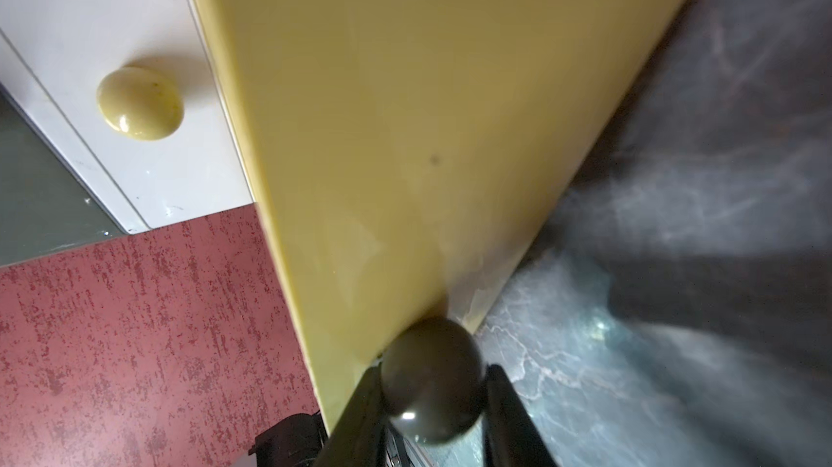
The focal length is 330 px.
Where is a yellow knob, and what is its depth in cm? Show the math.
Position in the image: (141, 107)
Endpoints: (127, 135), (153, 70)
Span in pixels = sqrt((153 - 127)^2 + (135 - 70)^2) = 70 px
Actual span ≈ 2.7 cm
Depth = focal length * actual span / span in pixels = 330 * 2.7 / 70 = 12.7 cm
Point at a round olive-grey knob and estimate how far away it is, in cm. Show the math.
Position in the image: (433, 368)
Endpoints: (385, 400), (482, 361)
Span in pixels = sqrt((482 - 385)^2 + (400 - 361)^2) = 105 px
Actual span ≈ 2.6 cm
Depth = focal length * actual span / span in pixels = 330 * 2.6 / 105 = 8.2 cm
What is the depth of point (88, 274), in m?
0.577
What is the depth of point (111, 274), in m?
0.590
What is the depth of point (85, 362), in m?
0.566
